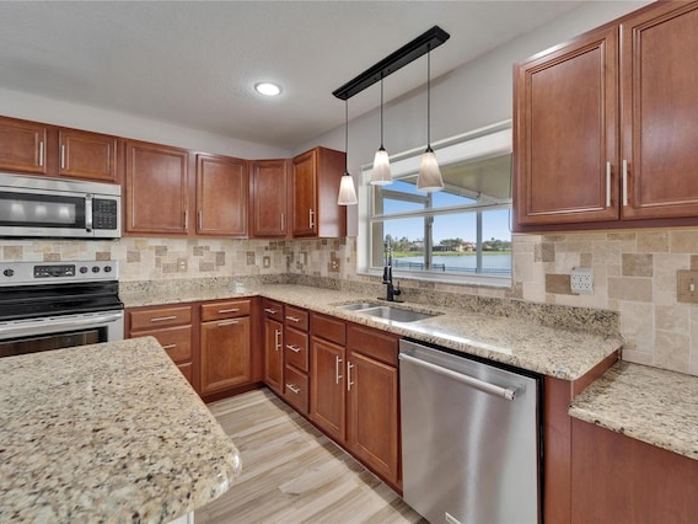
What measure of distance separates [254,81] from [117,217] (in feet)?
4.93

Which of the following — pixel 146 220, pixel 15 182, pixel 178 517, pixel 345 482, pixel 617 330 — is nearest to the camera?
pixel 178 517

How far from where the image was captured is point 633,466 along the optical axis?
1026 millimetres

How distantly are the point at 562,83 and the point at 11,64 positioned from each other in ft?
10.4

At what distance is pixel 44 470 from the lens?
0.60m

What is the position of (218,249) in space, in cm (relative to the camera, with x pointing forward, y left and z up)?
(360, 136, 14)

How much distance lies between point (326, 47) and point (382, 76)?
452 millimetres

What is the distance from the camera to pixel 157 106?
286cm

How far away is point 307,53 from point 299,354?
205 centimetres

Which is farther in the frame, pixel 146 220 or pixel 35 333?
pixel 146 220

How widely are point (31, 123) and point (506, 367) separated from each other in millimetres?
3350

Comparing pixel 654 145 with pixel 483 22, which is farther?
pixel 483 22

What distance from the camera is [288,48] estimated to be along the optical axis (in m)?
2.03

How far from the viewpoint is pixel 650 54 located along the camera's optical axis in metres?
1.16

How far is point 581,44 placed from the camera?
1326 millimetres

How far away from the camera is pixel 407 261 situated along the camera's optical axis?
110 inches

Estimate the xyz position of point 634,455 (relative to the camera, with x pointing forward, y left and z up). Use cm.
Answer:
(102, -87, -59)

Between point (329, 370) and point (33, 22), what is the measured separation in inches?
98.9

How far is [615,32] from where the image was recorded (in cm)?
124

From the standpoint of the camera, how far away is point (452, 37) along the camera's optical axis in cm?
190

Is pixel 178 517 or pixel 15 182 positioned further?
pixel 15 182

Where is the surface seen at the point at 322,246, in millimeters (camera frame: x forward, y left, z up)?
(3523, 267, 159)

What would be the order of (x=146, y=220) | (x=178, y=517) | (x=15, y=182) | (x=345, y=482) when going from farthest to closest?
1. (x=146, y=220)
2. (x=15, y=182)
3. (x=345, y=482)
4. (x=178, y=517)
